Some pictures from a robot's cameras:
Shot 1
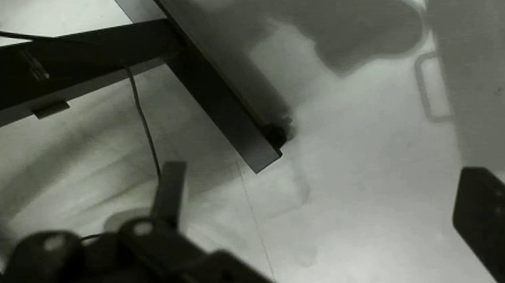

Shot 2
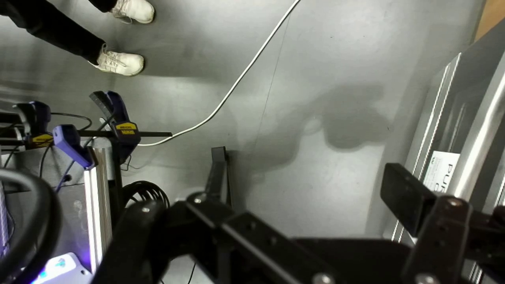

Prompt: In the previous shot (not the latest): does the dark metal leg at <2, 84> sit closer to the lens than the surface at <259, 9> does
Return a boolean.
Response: true

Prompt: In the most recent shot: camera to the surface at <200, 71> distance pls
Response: 142.0cm

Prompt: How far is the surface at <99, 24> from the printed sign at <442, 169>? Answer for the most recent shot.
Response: 175.9cm

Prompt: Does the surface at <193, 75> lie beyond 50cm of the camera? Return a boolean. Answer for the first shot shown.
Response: true

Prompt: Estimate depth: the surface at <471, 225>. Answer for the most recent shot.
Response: 10.9cm

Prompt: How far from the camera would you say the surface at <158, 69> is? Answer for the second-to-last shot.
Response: 101.9cm

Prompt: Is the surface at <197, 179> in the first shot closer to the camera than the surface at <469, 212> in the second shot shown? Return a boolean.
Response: false

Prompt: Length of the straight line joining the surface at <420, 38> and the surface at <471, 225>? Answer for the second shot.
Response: 123.4cm

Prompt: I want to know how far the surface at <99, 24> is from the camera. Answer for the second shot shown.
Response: 161.4cm

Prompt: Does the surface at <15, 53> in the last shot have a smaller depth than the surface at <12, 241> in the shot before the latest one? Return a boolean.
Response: false

